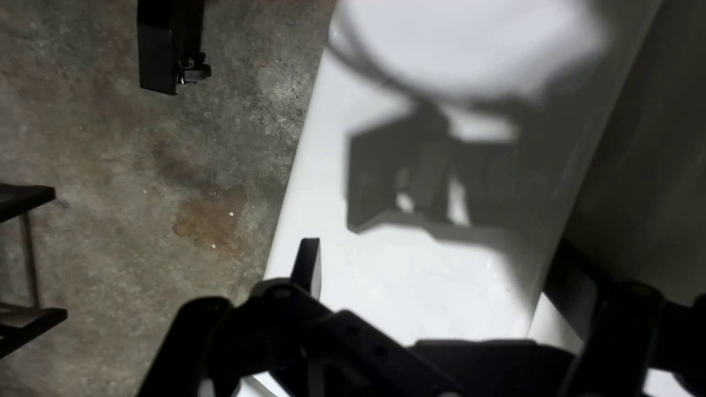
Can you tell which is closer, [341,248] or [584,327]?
[584,327]

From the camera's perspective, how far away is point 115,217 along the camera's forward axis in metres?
1.197

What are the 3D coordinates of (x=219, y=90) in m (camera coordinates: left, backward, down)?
(0.351, -1.040, -0.285)

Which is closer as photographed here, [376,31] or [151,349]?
[376,31]

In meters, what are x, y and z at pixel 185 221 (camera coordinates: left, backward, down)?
(0.500, -1.190, 0.061)

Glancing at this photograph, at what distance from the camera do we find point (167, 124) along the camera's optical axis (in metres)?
1.083

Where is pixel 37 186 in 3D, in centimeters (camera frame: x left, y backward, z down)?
(92.7, -118.0, -4.4)

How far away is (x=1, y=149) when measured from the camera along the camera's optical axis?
114.9 cm

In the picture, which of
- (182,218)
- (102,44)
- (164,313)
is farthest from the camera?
(164,313)

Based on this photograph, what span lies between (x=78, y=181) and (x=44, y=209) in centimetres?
15.7

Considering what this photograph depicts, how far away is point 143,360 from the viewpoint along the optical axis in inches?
54.57

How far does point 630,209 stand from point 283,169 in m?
1.022

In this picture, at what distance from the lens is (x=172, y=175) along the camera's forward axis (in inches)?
44.74

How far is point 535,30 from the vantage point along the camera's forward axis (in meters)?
0.138

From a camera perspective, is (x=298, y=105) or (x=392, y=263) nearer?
(x=392, y=263)

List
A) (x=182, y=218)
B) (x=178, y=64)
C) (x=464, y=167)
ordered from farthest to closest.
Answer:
(x=182, y=218) → (x=178, y=64) → (x=464, y=167)

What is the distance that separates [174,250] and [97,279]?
0.293 meters

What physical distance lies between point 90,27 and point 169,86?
30.1cm

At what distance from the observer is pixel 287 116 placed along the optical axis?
1055 millimetres

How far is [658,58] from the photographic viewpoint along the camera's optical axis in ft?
0.422

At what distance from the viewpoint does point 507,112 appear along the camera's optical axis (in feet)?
0.482

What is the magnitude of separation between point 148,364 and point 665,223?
62.77 inches

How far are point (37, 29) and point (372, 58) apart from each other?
48.58 inches
